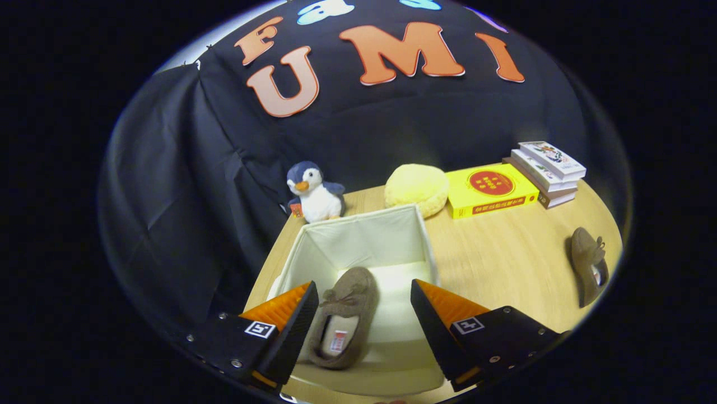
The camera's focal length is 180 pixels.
Camera-to-table @ [504, 258] range? -> I'd estimate 270mm.
Which is farther away in this picture, the penguin @ [312, 193] or the yellow book @ [490, 191]? -> The penguin lies farther out.
Estimate the distance that separates the yellow book @ [490, 191] and the yellow cushion @ [417, 188]. -> About 209mm apart.
Find how much deeper the point at [446, 123] is than the yellow cushion @ [417, 188] in this image. -> The point at [446, 123] is 131mm farther back.
Tell me the distance from the camera to the point at [307, 241]. -> It's roughly 288mm from the lens.
